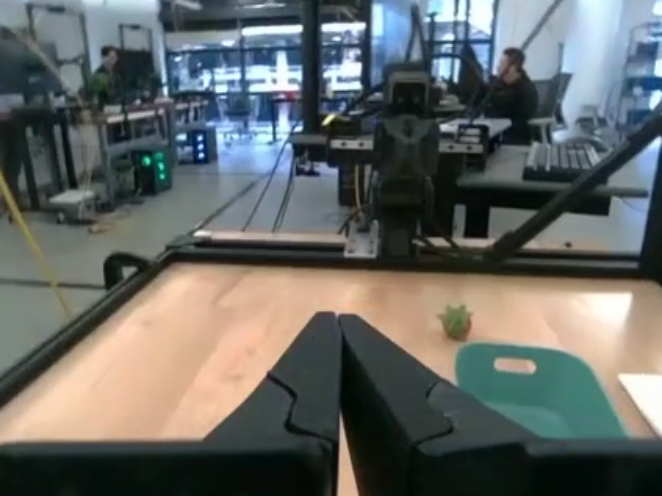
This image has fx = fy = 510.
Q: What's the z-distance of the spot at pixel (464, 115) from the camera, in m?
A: Approximately 0.60 metres.
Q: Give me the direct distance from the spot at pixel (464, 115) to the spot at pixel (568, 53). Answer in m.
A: Approximately 4.52 metres.
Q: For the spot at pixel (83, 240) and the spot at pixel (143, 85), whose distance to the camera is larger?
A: The spot at pixel (143, 85).
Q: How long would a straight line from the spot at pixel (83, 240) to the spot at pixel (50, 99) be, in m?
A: Approximately 1.27 metres.
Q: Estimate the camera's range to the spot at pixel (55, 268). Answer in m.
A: Approximately 3.22 metres.
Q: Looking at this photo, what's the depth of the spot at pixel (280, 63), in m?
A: Approximately 5.18 metres.
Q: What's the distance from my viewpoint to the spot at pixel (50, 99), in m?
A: Approximately 4.02 metres.
